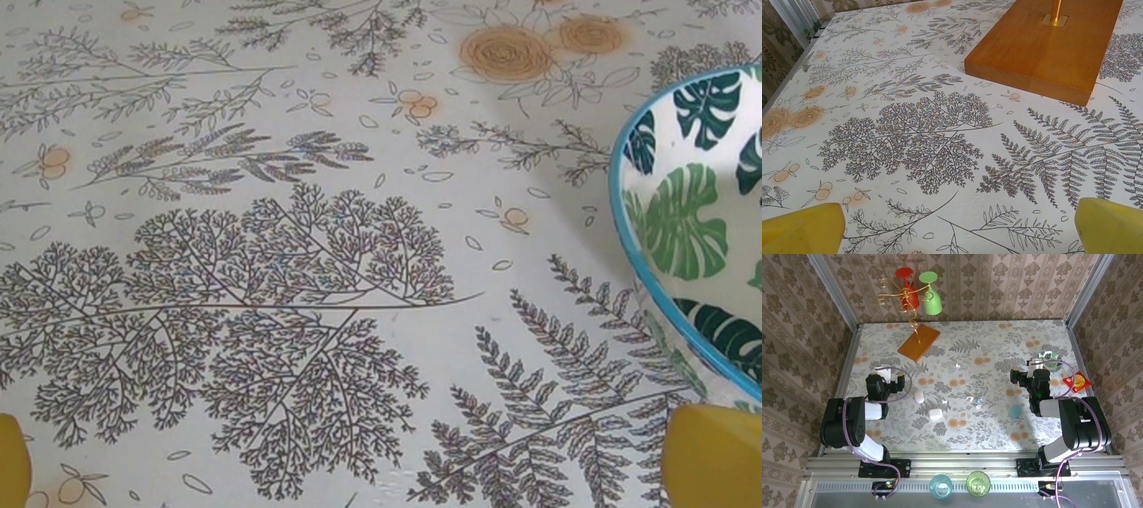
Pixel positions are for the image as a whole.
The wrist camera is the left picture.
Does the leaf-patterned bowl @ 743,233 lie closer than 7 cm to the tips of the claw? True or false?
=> False
